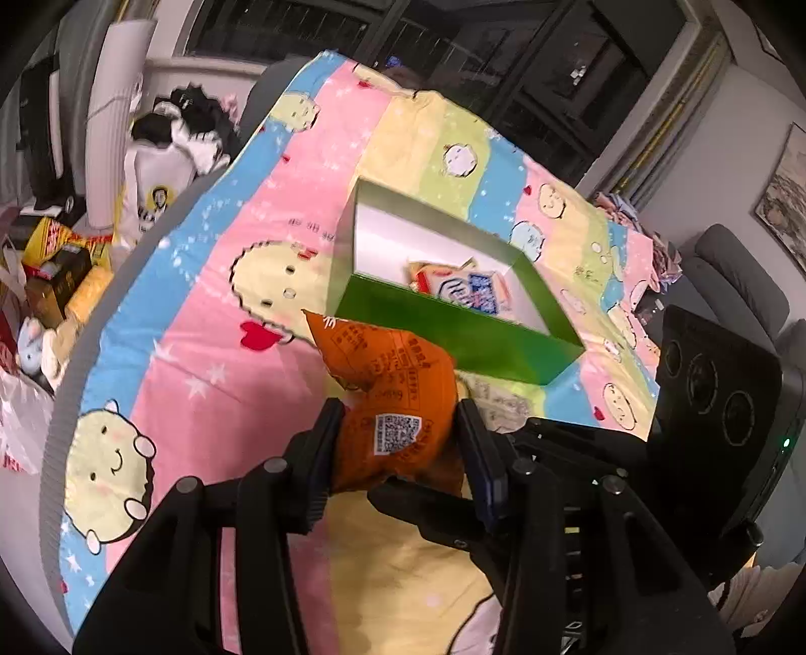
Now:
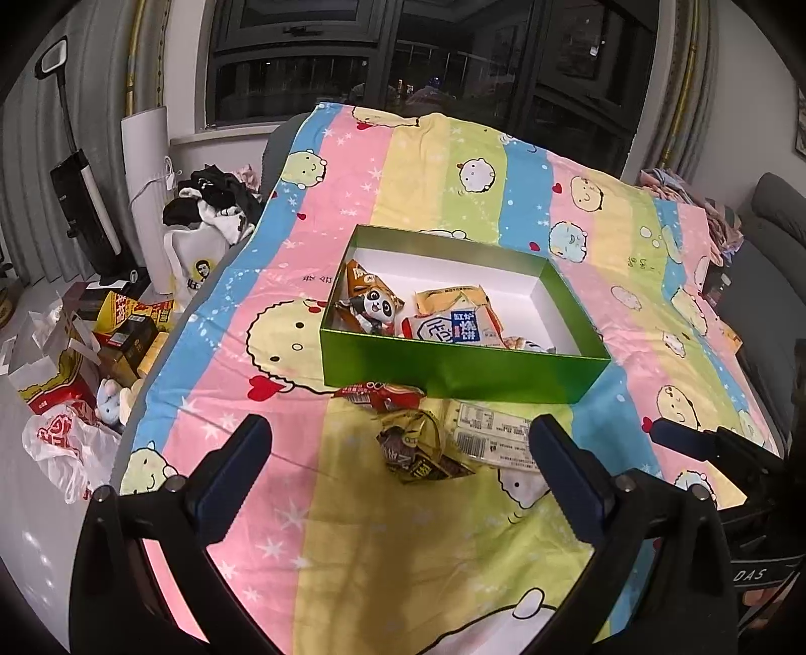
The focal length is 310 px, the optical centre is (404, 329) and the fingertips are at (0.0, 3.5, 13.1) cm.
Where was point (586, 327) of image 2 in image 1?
[561, 318]
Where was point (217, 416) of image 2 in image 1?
[203, 368]
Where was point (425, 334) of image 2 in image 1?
[446, 296]
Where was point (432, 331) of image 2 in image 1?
[453, 294]
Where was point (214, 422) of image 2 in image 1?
[200, 375]
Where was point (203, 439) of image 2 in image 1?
[187, 398]
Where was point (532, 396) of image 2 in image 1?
[512, 373]
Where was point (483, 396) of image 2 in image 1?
[472, 368]
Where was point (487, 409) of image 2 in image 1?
[482, 381]
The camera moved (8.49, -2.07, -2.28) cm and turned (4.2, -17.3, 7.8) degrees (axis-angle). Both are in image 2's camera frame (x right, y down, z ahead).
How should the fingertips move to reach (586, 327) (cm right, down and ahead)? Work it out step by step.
In image 1: (561, 318)
Lens distortion: large, but it mostly cancels out here
Without the rotation = (561, 318) rotated by (-4.2, 17.3, -7.8) degrees = (702, 307)
Shift in x = 702 - 586 = 116 px
Pixels from centre = 702 - 404 = 298 px
Depth = (focal length * move right - pixels from centre * move ahead) / shift = (310 * 8.49 - 298 * (-2.28)) / 116 = (2631.9 - (-679.44)) / 116 = 3311.34 / 116 = 28.5 cm
Right of the camera: about 19.2 cm
Down from the camera: about -0.2 cm
From the fingertips = (right, down, depth) - fingertips = (19.2, -0.2, 28.5) - (0.0, 3.5, 13.1) = (19.2, -3.7, 15.4) cm
If I closed now, would that point be between the fingertips? no
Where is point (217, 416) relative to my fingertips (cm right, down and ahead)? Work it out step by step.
In image 1: (203, 368)
Lens distortion: too large to triangulate
Depth: about 20.9 cm
Right of the camera: about -15.1 cm
Down from the camera: about 7.0 cm
From the fingertips = (right, down, depth) - fingertips = (-15.1, 7.0, 20.9) - (0.0, 3.5, 13.1) = (-15.1, 3.5, 7.8) cm
If I closed now, would that point be between the fingertips? no
